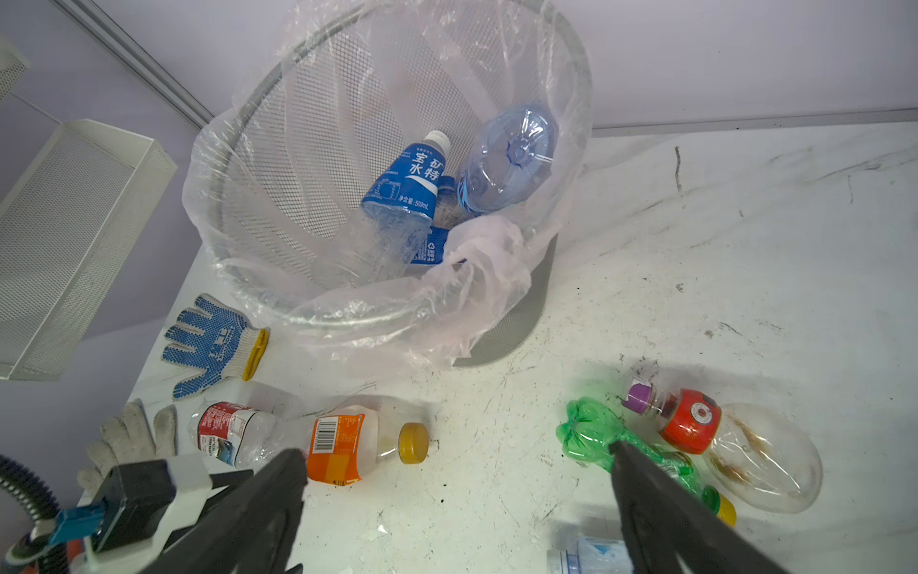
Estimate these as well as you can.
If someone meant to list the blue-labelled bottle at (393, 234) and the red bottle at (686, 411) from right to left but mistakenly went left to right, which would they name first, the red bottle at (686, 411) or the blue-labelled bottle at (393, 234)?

The blue-labelled bottle.

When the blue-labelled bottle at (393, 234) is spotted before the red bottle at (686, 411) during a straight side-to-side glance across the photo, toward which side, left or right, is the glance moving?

Right.

